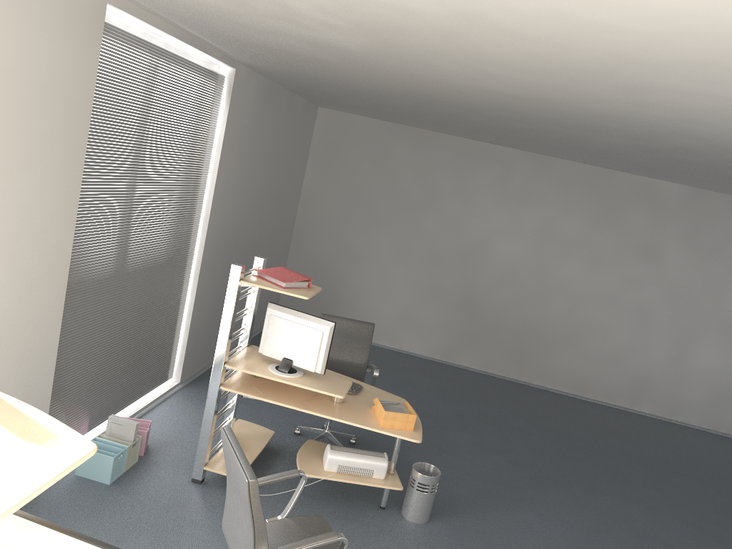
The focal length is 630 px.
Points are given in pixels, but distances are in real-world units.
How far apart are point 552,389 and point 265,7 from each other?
269 inches

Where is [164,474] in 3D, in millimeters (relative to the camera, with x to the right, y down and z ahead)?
(-1406, 1391, 4413)

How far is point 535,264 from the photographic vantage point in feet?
27.3

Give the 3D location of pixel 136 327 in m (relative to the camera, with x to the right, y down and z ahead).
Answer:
(-1.78, 0.41, 4.93)

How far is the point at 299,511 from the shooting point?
4330 millimetres

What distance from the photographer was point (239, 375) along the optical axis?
14.9 ft

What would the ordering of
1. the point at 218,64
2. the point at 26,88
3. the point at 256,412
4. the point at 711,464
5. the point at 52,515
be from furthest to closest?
1. the point at 711,464
2. the point at 256,412
3. the point at 218,64
4. the point at 52,515
5. the point at 26,88

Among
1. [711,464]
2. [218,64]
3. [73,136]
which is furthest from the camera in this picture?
[711,464]

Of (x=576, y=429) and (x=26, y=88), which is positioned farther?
(x=576, y=429)

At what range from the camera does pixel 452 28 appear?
2.60 metres

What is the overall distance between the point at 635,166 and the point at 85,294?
5671 millimetres

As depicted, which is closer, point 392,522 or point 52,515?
point 52,515

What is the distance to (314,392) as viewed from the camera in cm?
454

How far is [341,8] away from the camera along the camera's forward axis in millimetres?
2691

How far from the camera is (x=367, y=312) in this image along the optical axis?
28.7 ft

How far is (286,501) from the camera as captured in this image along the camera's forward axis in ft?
14.5

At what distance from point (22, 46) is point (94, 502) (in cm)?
266

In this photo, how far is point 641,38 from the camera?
2151 millimetres

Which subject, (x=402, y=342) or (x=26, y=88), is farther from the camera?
(x=402, y=342)

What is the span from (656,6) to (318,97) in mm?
5603

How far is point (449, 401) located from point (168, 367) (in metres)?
3.15

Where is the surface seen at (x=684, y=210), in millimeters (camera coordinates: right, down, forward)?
(3992, -802, 7947)

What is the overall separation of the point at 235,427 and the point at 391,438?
153cm
